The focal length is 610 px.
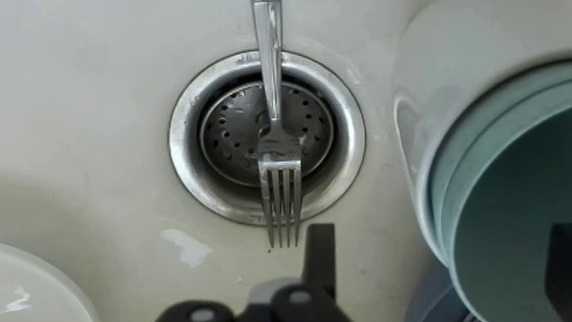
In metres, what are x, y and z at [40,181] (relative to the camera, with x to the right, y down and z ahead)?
(-0.136, 0.012, 0.353)

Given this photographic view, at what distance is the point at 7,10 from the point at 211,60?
9.8 centimetres

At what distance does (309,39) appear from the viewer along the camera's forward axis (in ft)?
1.057

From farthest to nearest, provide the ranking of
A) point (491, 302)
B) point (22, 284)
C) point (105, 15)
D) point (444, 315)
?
point (444, 315) > point (22, 284) > point (105, 15) > point (491, 302)

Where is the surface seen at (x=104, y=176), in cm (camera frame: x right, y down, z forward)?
(-10.2, 0.9, 35.4)

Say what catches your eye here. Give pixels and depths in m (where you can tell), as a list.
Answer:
- white handled mug (478, 38): 0.238 m
- matching teal cup (489, 115)

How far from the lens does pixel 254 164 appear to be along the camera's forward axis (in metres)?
0.365

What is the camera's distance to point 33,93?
32.9cm

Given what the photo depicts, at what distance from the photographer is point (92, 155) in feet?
1.141

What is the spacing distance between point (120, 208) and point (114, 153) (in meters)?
0.036

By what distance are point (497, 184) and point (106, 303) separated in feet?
0.834

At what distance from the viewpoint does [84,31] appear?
0.316 metres

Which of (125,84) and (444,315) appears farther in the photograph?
(444,315)

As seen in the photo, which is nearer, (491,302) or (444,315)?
(491,302)

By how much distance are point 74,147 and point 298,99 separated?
0.125 meters

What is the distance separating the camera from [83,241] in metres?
0.373

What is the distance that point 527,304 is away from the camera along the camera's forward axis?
209 millimetres

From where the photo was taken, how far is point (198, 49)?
32.2cm
